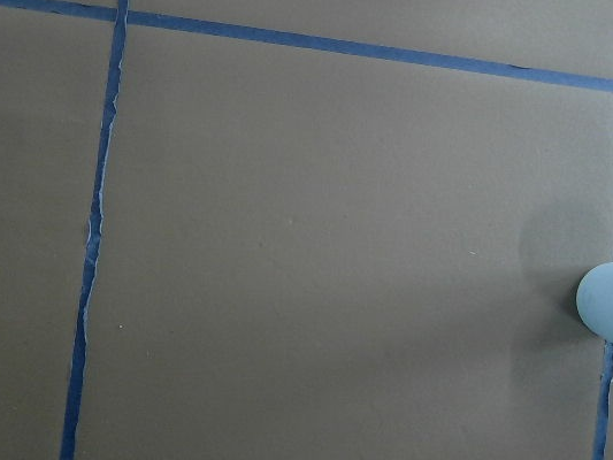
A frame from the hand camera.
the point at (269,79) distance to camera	39.5 centimetres
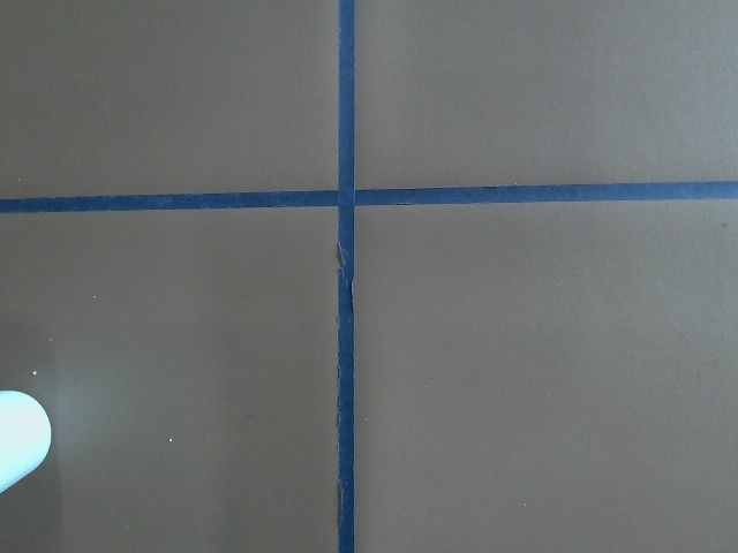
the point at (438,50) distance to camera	33.1 centimetres
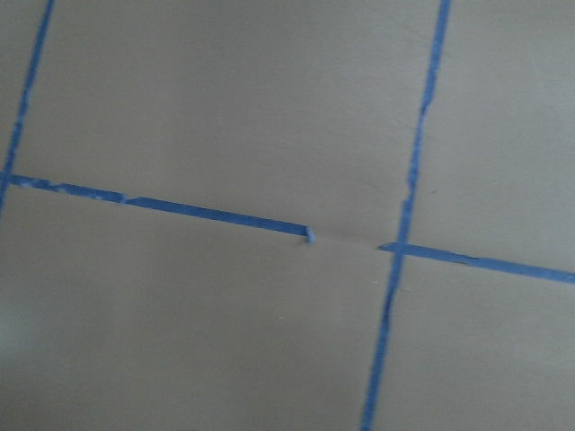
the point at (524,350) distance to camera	37.6 centimetres
